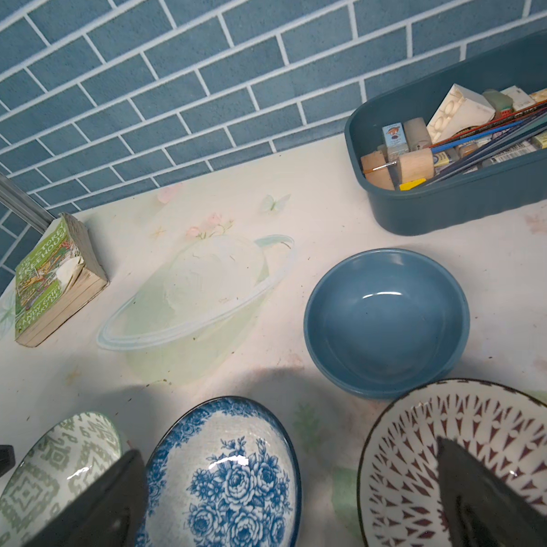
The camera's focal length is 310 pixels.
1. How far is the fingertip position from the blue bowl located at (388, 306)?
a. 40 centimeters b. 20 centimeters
b
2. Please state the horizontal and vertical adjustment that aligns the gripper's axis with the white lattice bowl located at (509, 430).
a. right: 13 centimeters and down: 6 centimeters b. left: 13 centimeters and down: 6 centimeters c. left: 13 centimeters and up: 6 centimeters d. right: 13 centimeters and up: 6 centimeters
a
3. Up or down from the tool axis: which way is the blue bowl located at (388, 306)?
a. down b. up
a
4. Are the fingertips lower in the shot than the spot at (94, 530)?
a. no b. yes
a
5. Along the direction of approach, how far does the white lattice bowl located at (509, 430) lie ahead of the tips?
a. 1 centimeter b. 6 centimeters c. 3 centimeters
b
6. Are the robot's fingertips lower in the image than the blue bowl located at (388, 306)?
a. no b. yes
b
